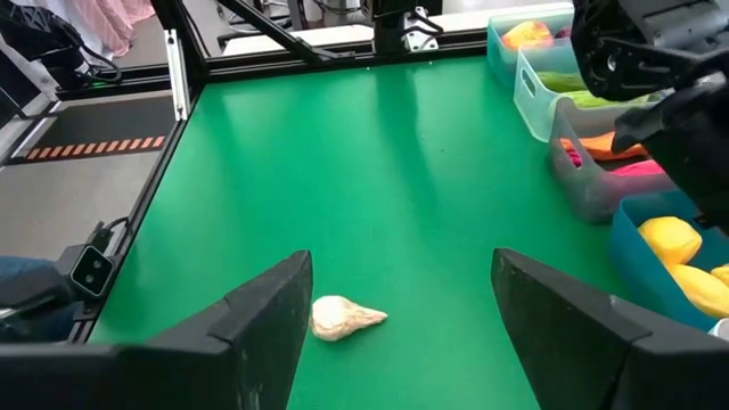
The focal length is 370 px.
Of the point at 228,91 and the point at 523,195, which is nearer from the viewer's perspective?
the point at 523,195

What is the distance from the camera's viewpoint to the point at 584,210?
41.3 centimetres

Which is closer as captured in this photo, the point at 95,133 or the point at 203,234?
the point at 203,234

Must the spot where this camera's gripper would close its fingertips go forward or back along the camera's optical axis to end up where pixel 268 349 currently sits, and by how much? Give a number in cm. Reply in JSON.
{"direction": "back", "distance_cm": 3.8}

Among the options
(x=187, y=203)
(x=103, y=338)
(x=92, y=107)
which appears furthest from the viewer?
(x=92, y=107)

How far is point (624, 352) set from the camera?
58mm

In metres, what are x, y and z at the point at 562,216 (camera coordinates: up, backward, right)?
(-0.015, -0.429, 0.230)

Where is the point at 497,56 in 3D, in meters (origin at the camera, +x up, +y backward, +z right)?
(0.247, -0.614, 0.221)

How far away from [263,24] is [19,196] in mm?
2224

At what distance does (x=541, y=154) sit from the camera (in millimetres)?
500

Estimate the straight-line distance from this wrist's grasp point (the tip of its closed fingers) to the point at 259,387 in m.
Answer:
0.054

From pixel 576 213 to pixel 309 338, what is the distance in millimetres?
332

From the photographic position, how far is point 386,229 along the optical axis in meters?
0.441

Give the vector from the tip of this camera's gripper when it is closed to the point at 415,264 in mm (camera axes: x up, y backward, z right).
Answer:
(-48, -295, 45)

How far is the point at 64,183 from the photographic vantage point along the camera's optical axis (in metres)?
2.054

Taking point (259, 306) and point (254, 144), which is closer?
point (259, 306)

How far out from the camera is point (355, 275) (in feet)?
1.320

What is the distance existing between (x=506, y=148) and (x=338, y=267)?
0.290 m

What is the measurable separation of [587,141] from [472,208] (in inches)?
6.92

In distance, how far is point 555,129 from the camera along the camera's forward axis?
45.2cm

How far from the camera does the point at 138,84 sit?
0.724 m

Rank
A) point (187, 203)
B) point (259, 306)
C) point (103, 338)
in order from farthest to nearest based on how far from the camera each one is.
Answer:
point (187, 203), point (103, 338), point (259, 306)

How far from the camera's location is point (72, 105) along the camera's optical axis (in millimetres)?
2647

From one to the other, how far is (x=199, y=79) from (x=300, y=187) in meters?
0.378

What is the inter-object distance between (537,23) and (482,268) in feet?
1.432

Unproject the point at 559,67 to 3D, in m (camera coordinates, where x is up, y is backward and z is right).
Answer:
(0.209, -0.562, 0.299)

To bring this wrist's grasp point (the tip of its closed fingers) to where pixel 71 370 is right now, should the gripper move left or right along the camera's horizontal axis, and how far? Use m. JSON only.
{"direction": "left", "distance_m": 0.038}
